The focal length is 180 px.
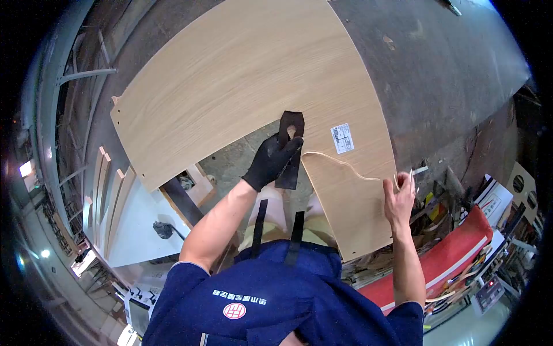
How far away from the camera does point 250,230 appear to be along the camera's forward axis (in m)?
0.598

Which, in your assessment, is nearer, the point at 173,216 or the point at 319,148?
the point at 319,148

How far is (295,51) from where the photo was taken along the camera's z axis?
0.969ft

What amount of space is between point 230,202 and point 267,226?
0.297m

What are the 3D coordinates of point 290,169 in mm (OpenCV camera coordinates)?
(27, -7, 393)

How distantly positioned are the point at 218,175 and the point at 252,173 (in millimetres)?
1065

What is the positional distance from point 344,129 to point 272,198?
1.556 feet

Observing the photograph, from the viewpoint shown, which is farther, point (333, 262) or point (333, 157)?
point (333, 262)

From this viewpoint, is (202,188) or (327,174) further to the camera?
(202,188)

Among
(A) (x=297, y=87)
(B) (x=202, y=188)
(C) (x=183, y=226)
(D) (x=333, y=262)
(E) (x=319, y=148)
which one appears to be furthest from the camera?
(B) (x=202, y=188)

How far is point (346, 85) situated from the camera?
12.31 inches

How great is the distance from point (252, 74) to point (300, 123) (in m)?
0.144

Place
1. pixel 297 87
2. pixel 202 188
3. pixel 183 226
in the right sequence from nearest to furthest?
pixel 297 87, pixel 183 226, pixel 202 188

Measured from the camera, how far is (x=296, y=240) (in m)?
0.535

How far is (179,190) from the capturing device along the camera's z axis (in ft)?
1.794

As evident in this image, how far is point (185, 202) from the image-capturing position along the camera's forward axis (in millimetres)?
561

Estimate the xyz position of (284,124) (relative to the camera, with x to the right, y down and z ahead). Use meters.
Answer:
(0.013, -0.100, 0.359)

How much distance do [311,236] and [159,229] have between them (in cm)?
53.7

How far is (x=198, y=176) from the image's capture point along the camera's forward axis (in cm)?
105.9

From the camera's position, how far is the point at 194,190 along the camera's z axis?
105.1 centimetres

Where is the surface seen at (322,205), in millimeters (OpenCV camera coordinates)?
(109, 80, 421)

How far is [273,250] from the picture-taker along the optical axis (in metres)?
0.484

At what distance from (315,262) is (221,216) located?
0.297 metres
